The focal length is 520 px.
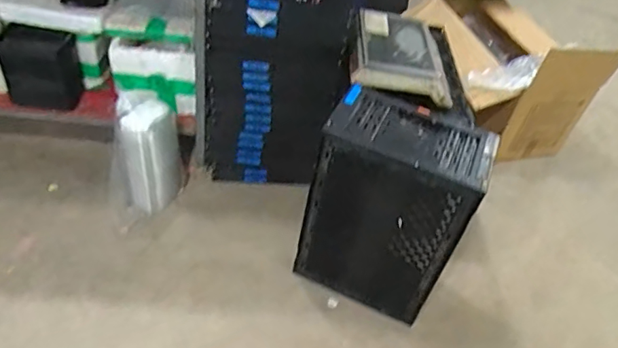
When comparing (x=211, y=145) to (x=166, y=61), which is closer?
(x=166, y=61)

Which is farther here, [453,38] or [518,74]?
[453,38]

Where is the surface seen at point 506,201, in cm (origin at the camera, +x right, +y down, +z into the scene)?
(77.1, 10.7, 203.2)

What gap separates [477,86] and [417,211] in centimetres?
82.1

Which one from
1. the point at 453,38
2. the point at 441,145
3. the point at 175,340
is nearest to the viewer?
the point at 441,145

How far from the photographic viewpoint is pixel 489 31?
93.66 inches

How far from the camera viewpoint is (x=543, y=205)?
79.50 inches

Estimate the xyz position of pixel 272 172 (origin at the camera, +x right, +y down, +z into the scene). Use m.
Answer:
(-0.130, -0.004, 1.864)

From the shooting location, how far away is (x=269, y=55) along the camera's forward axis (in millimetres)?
1535

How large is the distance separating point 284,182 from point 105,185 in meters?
0.603

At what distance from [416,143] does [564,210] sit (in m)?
1.059

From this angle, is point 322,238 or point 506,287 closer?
point 322,238

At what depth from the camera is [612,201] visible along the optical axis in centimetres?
211.1

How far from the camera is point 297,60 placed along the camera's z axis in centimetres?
156.1

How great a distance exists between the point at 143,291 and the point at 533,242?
4.425 feet

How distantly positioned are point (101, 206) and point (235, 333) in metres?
0.614

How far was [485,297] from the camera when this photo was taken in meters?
1.671

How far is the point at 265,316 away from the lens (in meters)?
1.515

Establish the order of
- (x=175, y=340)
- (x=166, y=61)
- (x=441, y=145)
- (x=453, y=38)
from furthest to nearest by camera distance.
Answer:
(x=453, y=38), (x=166, y=61), (x=175, y=340), (x=441, y=145)

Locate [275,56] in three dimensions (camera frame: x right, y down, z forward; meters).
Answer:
(-0.099, -0.348, 1.540)

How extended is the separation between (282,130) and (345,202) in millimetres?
468

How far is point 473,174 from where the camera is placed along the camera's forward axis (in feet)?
3.882

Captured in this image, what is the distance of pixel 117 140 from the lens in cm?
151.6
